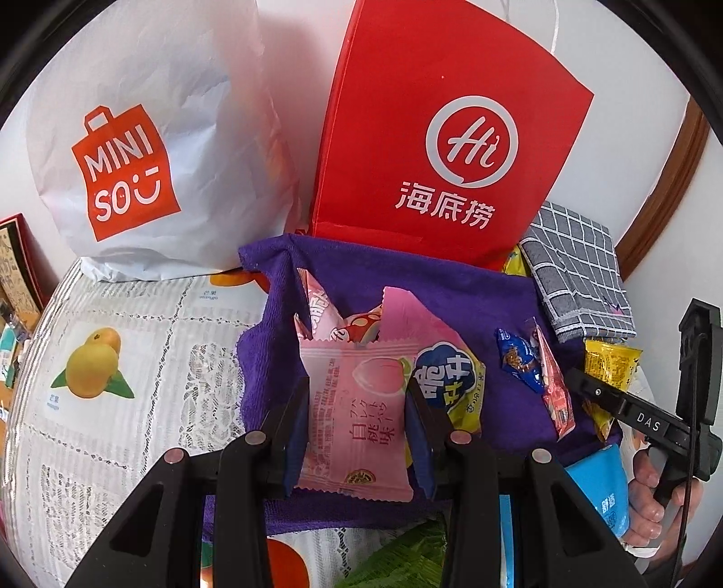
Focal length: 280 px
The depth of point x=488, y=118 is 16 cm.
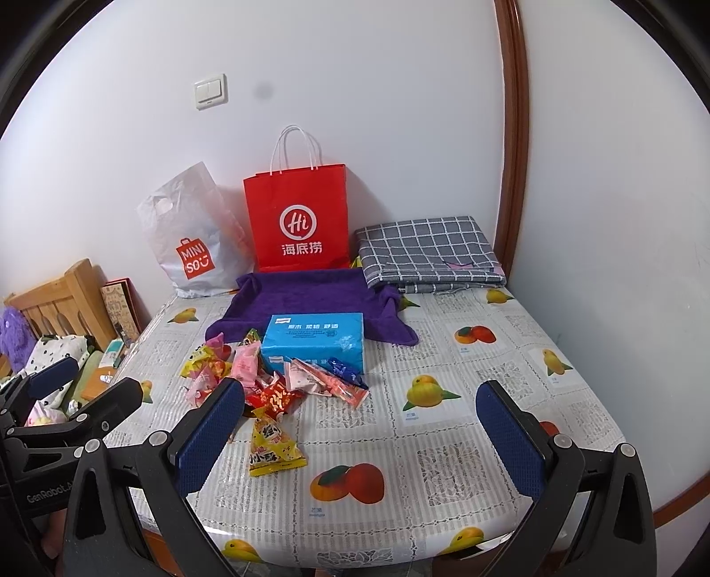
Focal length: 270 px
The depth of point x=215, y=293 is 64 cm.
